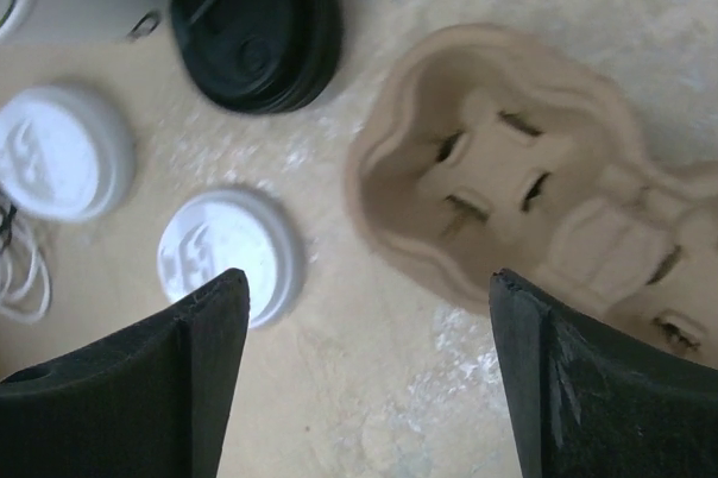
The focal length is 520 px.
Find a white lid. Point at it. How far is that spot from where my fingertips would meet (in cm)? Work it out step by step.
Where the fingertips would meet: pixel (369, 280), depth ≈ 15.0 cm
White lid: pixel (230, 231), depth ≈ 30.7 cm
Ahead = object depth − fingertip depth = 30.7 − 15.0 = 15.7 cm
Right of the fingertips ≈ -8.4 cm
Down from the fingertips ≈ -1.3 cm
Distance = √(ahead² + right² + down²) = √(15.7² + (-8.4)² + (-1.3)²) = 17.9 cm
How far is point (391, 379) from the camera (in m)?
0.322
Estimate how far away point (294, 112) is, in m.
0.297
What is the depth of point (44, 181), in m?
0.337
